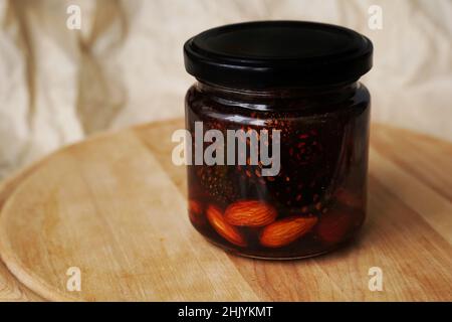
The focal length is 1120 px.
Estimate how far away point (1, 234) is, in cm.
45.9
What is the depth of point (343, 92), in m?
0.415
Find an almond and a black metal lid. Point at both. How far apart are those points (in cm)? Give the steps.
Almond: at (286, 230), depth ≈ 41.6 cm
Black metal lid: at (278, 55), depth ≈ 40.1 cm
Gap in the image plane ≈ 6.4 cm
Depth gap = 41.6 - 40.1 = 1.5 cm
Total distance = sqrt(gap in the image plane^2 + depth gap^2) = sqrt(6.4^2 + 1.5^2) = 6.6 cm
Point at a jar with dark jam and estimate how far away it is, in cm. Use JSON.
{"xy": [278, 136], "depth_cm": 40.3}
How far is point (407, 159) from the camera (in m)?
0.523
